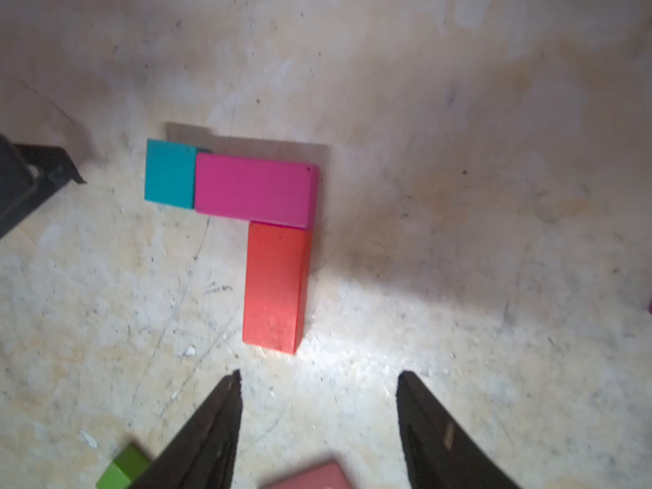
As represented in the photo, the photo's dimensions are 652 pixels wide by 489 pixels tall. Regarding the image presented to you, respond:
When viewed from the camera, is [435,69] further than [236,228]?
No

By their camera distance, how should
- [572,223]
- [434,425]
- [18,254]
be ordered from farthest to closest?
1. [18,254]
2. [572,223]
3. [434,425]

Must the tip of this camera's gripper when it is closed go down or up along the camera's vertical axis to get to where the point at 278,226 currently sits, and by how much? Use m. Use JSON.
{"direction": "up", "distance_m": 0.058}

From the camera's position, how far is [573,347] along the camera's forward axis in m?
0.132

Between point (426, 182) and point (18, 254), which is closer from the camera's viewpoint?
point (426, 182)

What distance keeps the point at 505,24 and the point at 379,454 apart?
0.206 meters

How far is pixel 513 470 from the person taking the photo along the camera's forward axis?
14.4cm

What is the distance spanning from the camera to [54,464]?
20.2 cm

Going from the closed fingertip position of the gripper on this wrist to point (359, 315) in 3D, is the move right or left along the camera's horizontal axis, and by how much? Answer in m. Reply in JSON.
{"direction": "right", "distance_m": 0.021}

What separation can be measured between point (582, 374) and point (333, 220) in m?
0.134

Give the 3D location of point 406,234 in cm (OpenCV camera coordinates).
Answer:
(3.9, -0.5, 13.8)

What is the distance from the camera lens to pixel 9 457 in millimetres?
210

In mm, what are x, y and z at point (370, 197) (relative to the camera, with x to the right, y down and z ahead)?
(22, -22, 139)

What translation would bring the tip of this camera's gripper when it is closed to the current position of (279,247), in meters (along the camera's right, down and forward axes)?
(-0.019, -0.048, 0.040)

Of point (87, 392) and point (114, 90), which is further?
point (87, 392)

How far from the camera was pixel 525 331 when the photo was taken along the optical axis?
5.31 inches

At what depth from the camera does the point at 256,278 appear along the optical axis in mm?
140

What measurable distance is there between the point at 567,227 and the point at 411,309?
7.5cm

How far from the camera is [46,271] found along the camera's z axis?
0.180 meters

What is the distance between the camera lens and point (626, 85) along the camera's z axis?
0.385 feet

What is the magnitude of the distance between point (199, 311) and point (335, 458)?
113 millimetres

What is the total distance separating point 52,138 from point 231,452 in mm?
209

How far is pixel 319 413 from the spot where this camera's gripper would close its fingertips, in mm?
75

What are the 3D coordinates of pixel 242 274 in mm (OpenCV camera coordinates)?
(-48, 16, 156)

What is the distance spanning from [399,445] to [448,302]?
0.258 ft

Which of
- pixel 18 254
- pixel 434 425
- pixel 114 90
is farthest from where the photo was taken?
pixel 18 254

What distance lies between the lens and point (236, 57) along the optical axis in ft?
0.463
